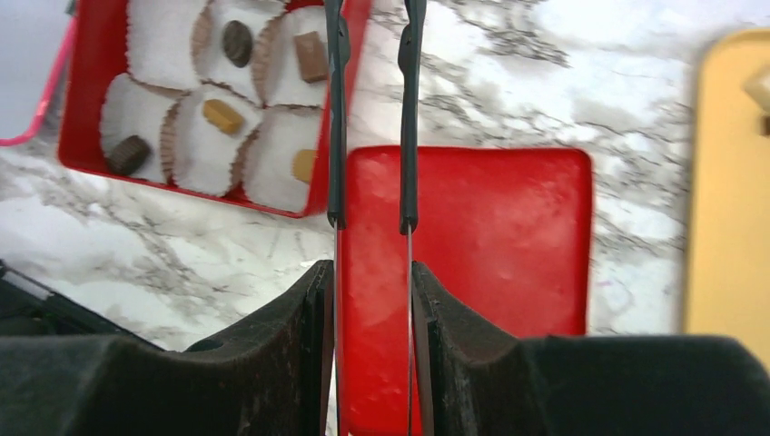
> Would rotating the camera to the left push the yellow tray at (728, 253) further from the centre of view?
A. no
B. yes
B
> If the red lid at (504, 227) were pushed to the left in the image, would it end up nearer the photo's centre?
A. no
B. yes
B
